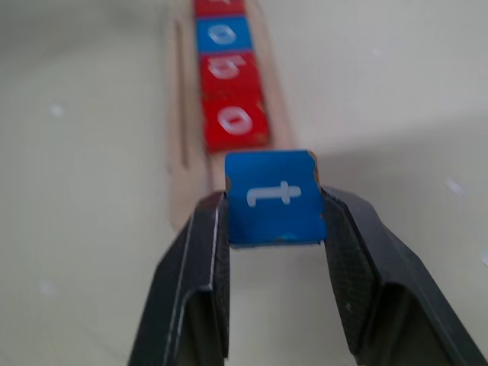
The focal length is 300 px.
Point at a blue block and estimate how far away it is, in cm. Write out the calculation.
Pixel: (273, 186)
Opposite edges: (272, 150), (278, 243)
Apparent span = √((278 − 272)² + (243 − 150)²) = 93 px
Physical span ≈ 3.1 cm
Depth = focal length × physical span / apparent span = 300 × 3.1 / 93 = 10.0 cm
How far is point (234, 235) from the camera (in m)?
0.092
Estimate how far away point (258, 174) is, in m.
0.098
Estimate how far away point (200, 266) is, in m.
0.064
